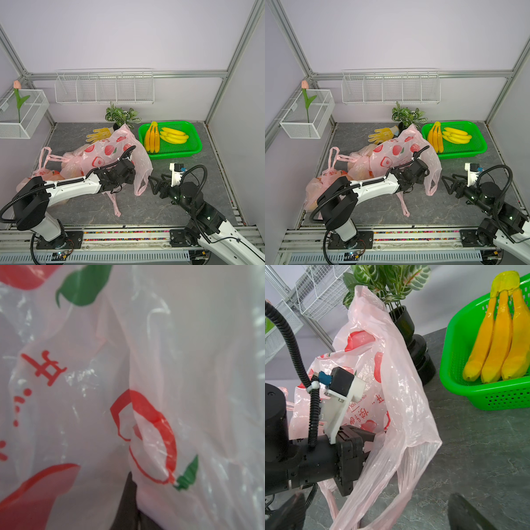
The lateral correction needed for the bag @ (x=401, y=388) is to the right.
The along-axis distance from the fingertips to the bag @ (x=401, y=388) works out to 93 millimeters.
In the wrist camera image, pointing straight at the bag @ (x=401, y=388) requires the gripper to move up.
